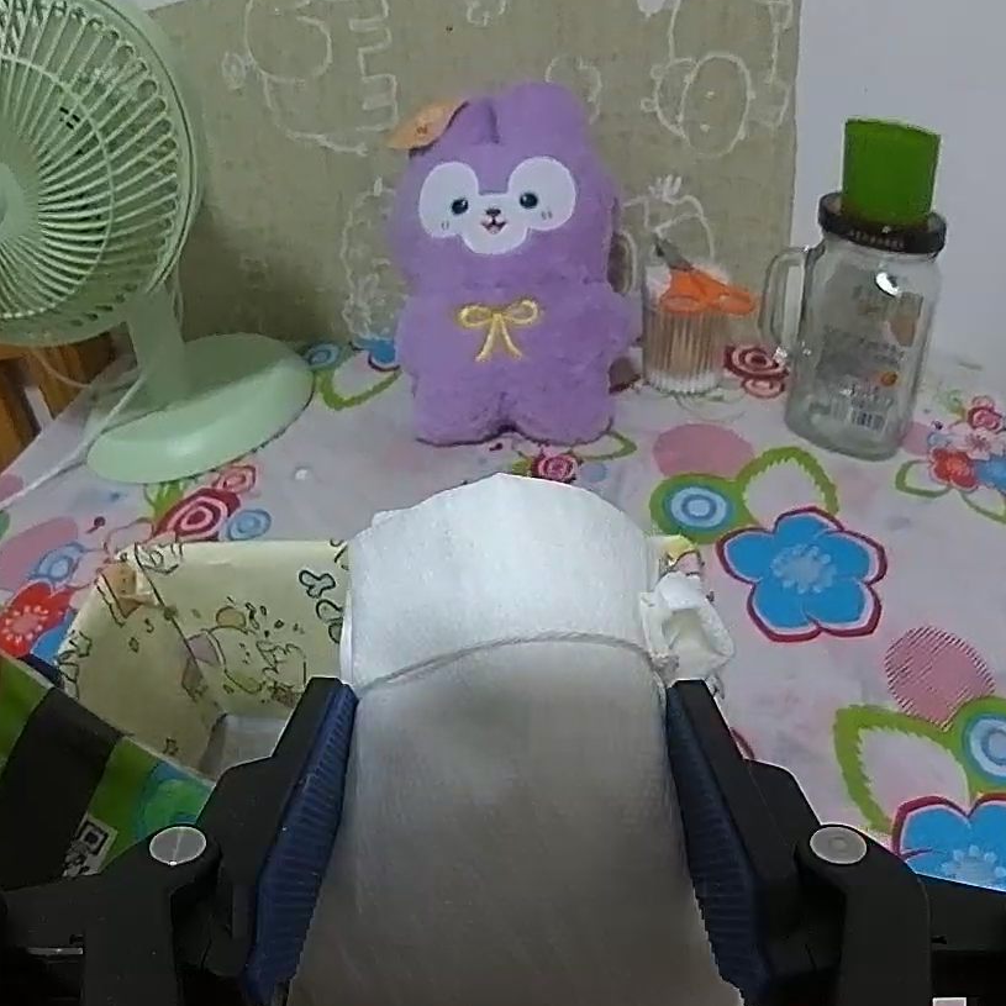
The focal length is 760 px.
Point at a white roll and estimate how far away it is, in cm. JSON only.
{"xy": [499, 711], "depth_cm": 10.3}
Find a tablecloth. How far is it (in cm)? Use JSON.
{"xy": [943, 648], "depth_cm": 29.8}
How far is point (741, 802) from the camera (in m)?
0.086
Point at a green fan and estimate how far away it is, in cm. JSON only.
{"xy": [31, 204], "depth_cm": 29.4}
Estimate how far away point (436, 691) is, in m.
0.107
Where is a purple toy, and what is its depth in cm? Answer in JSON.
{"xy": [505, 267], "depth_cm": 40.3}
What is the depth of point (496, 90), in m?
0.444
